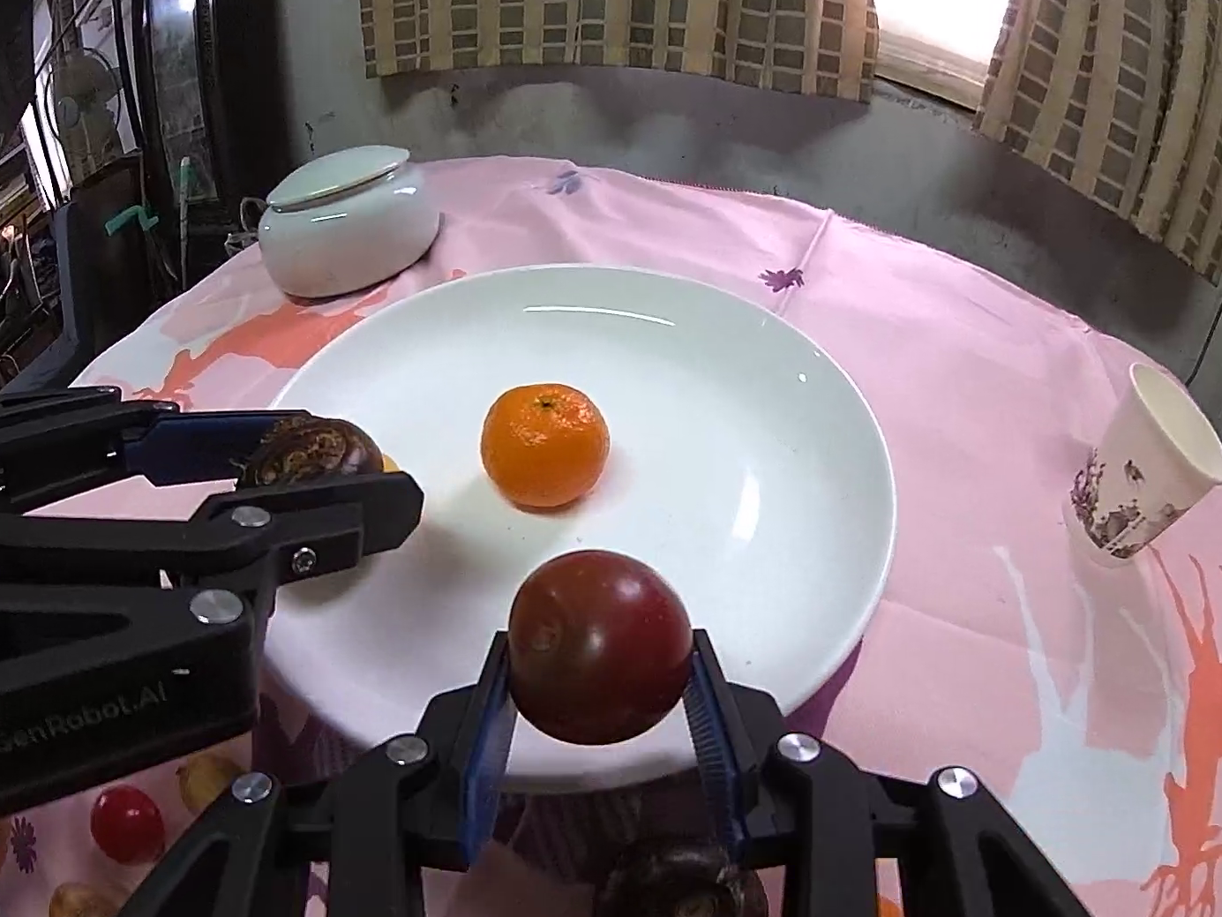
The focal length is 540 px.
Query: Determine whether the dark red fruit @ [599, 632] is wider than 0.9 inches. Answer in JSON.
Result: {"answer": true}
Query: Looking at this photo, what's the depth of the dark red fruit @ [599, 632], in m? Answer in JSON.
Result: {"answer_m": 0.093}
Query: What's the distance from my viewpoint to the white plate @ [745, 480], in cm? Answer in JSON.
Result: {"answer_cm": 21.0}
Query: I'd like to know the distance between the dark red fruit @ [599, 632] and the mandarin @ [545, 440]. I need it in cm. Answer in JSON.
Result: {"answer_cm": 9.9}
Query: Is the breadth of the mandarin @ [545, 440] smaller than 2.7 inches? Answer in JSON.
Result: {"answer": true}
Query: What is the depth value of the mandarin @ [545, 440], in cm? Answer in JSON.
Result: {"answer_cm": 18.0}
